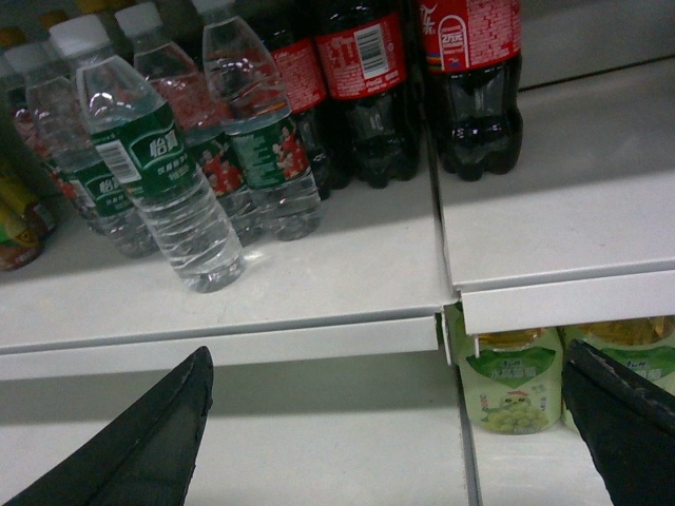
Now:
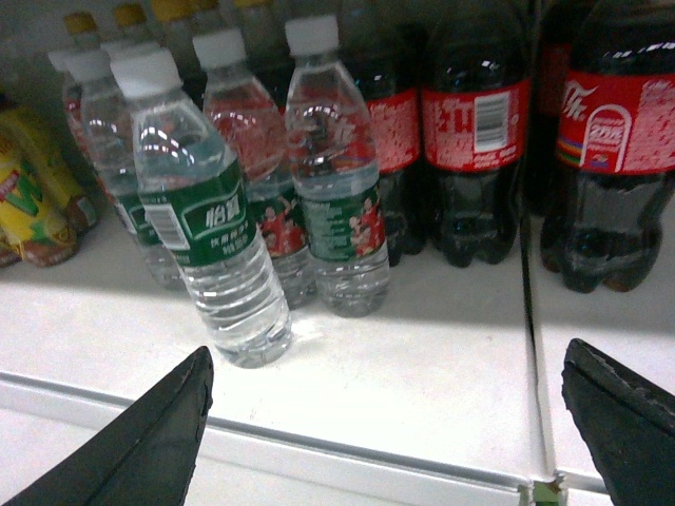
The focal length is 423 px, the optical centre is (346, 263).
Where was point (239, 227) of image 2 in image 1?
[180, 157]
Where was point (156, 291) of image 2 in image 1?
[122, 262]
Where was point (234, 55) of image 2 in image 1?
[152, 22]
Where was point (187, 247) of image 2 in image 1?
[138, 177]
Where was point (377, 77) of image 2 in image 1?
[276, 33]
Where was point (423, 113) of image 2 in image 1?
[321, 57]
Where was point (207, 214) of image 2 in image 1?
[150, 145]
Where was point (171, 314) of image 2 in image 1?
[139, 274]
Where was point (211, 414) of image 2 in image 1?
[184, 328]
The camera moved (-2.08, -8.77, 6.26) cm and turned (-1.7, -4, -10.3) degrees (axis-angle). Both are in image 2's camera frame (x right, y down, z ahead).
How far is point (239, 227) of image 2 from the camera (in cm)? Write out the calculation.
Same point in image 1: (180, 157)
Lens distortion: small
With the camera's turn undone = (180, 157) rotated by (1.7, 4, 10.3) degrees = (234, 121)
Parallax in y = 121 - 227 = -106 px
Pixels from centre = 121 - 263 = -142 px
Depth = (focal length · move down - pixels from centre · move ahead) / parallax = (423 · (-8.77) - (-142) · 6.26) / (-106) = (-3709.71 - (-888.92)) / (-106) = -2820.79 / (-106) = 26.6 cm
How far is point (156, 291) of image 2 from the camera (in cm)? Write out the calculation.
Same point in image 1: (122, 262)
Lens distortion: small
With the camera's turn undone = (122, 262) rotated by (1.7, 4, 10.3) degrees = (163, 214)
Parallax in y = 214 - 291 = -77 px
Pixels from centre = 214 - 263 = -49 px
Depth = (focal length · move down - pixels from centre · move ahead) / parallax = (423 · (-8.77) - (-49) · 6.26) / (-77) = (-3709.71 - (-306.74)) / (-77) = -3402.97 / (-77) = 44.2 cm
